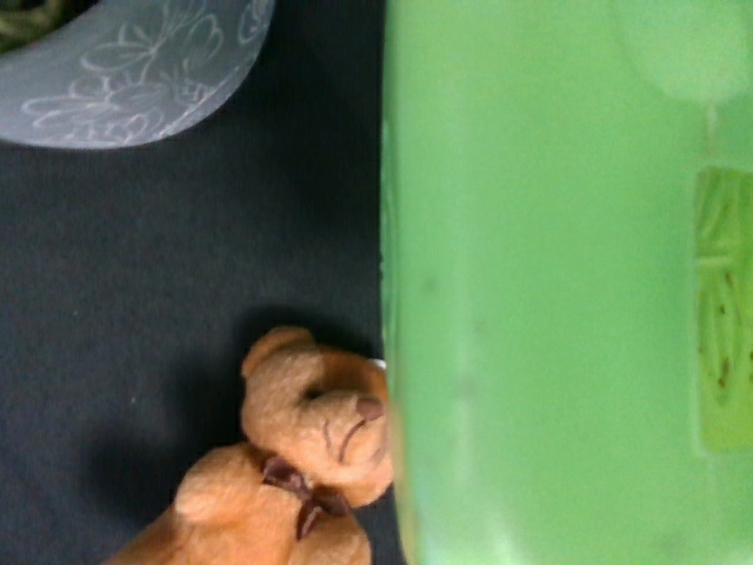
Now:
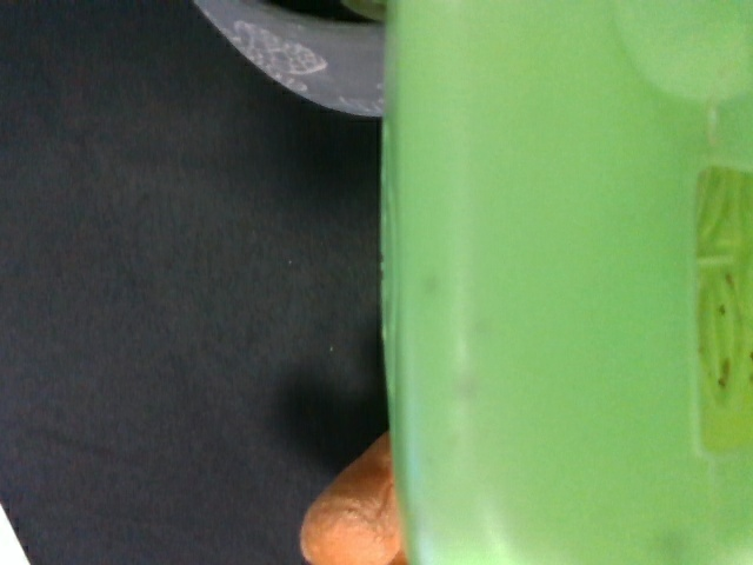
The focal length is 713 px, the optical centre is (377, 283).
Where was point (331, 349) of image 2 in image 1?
[132, 400]
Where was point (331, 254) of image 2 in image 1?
[120, 299]
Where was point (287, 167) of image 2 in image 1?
[61, 211]
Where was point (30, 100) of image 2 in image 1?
out of view
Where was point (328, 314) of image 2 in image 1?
[125, 364]
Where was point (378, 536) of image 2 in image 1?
out of view
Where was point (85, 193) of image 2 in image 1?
out of view
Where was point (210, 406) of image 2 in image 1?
[10, 478]
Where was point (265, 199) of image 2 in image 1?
[41, 248]
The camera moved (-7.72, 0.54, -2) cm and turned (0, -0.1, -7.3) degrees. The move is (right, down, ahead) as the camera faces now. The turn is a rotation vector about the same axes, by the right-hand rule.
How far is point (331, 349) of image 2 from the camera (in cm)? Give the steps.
Match in image 1: (132, 400)
Lens distortion: small
Without the rotation = (132, 400) rotated by (0, 0.1, 7.3) degrees = (121, 368)
Parallax in x = 121 - 331 = -210 px
Pixels from centre = 121 - 377 = -256 px
Depth = (focal length * move right - pixels from centre * move ahead) / parallax = (713 * (-7.72) - (-256) * (-2)) / (-210) = (-5504.36 - 512) / (-210) = -6016.36 / (-210) = 28.6 cm
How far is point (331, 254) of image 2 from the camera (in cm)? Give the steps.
Match in image 1: (120, 299)
Lens distortion: small
Without the rotation = (120, 299) rotated by (0, 0.1, 7.3) degrees = (121, 266)
Parallax in x = 121 - 331 = -210 px
Pixels from centre = 121 - 377 = -256 px
Depth = (focal length * move right - pixels from centre * move ahead) / parallax = (713 * (-7.72) - (-256) * (-2)) / (-210) = (-5504.36 - 512) / (-210) = -6016.36 / (-210) = 28.6 cm
